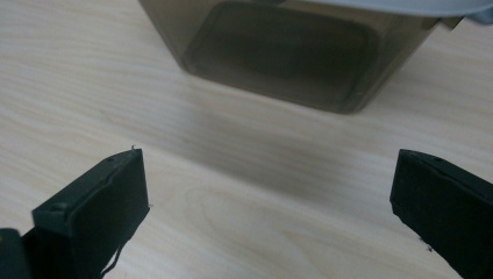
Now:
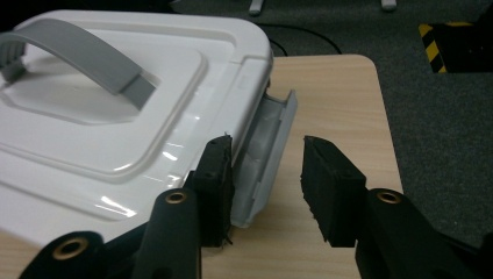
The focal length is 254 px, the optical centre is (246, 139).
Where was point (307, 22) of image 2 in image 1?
out of view
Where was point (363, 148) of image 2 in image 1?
[470, 73]
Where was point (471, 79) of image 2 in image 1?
out of view
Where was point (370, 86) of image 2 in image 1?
out of view
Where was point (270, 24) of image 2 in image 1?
out of view
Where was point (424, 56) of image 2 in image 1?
out of view
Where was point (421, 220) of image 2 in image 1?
on the gripper
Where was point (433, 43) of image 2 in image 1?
out of view
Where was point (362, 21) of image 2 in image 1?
out of view
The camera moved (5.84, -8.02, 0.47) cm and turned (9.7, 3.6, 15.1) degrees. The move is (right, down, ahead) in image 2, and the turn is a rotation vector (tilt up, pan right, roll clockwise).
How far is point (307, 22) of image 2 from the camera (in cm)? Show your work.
Same point in image 1: out of view, so can't triangulate
Depth by eye: about 138.0 cm
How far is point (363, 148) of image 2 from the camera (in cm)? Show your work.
Same point in image 1: (470, 73)
Lens distortion: small
With the camera's turn undone = (470, 73) rotated by (-9.7, -3.6, -15.1) degrees = (417, 70)
Parallax in y = 70 - 148 = -78 px
Pixels from centre = 70 - 139 = -69 px
Depth = (focal length * move down - pixels from centre * move ahead) / parallax = (254 * (-8.02) - (-69) * 0.47) / (-78) = (-2037.08 - (-32.43)) / (-78) = -2004.65 / (-78) = 25.7 cm
